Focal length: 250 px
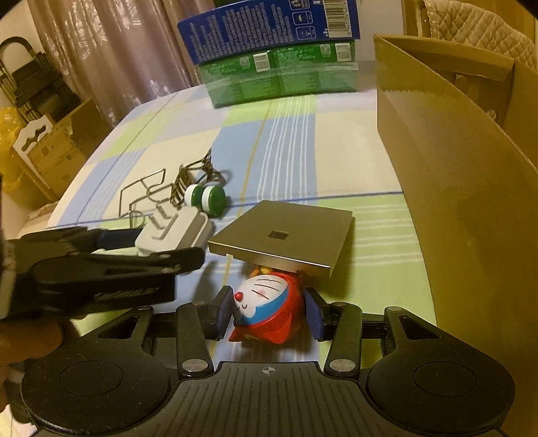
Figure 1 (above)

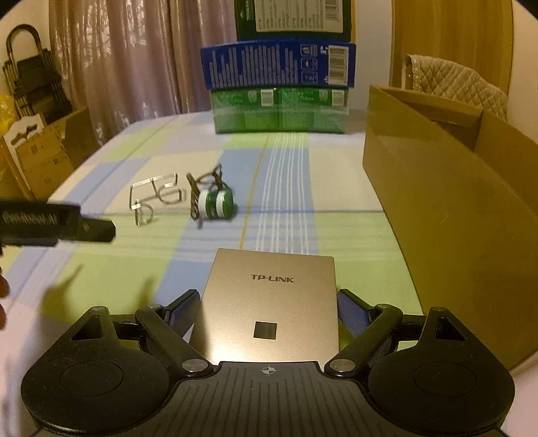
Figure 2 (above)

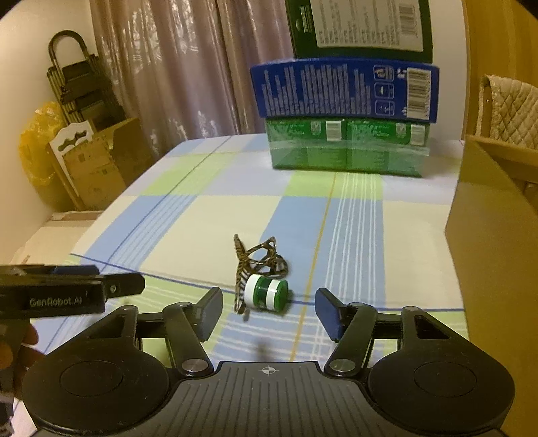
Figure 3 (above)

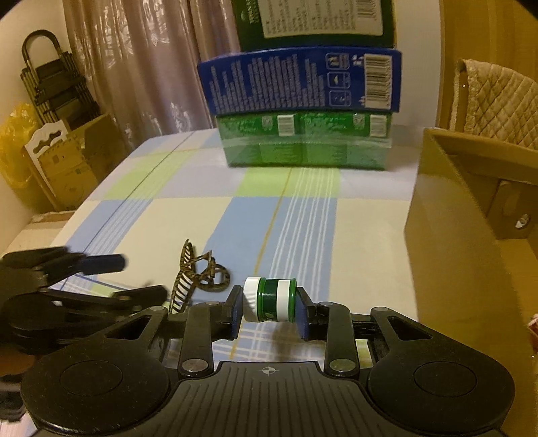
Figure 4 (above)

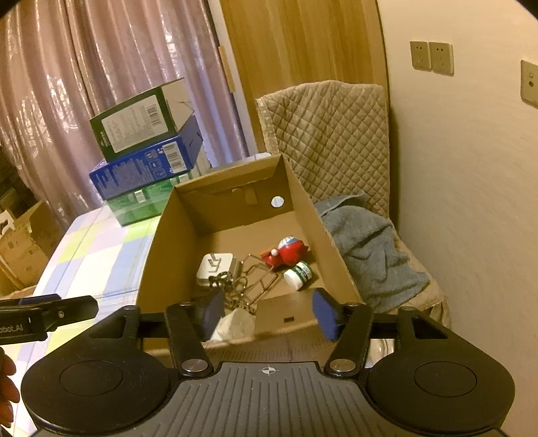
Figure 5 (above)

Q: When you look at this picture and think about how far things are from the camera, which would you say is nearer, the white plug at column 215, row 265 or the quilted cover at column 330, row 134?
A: the white plug
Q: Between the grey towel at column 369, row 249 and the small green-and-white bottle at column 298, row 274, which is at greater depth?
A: the grey towel
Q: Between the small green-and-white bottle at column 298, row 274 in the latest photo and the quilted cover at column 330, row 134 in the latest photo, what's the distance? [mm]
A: 533 mm
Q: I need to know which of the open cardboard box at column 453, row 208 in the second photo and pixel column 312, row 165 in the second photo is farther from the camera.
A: pixel column 312, row 165 in the second photo
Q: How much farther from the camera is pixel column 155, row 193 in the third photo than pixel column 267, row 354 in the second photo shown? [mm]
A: 336 mm
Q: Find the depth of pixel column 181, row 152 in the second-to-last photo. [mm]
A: 508 mm
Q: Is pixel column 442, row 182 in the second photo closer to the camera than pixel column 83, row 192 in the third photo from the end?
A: yes
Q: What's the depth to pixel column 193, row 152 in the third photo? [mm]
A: 581 mm
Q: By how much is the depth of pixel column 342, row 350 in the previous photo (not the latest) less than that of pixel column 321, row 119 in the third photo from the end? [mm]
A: 289 mm
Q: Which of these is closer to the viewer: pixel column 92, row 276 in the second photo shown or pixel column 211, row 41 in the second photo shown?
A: pixel column 92, row 276 in the second photo shown
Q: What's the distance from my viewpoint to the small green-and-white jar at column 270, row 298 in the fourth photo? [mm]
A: 131 mm
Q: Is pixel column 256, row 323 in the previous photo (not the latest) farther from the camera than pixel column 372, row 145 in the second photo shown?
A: no
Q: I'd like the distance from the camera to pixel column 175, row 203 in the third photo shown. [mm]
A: 410 mm
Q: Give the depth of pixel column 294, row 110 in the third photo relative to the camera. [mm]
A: 351 mm
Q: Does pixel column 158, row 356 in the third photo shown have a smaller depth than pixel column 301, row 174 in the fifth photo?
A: yes
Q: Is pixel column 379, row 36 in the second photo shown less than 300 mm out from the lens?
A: no
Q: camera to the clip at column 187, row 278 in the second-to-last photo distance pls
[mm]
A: 255 mm
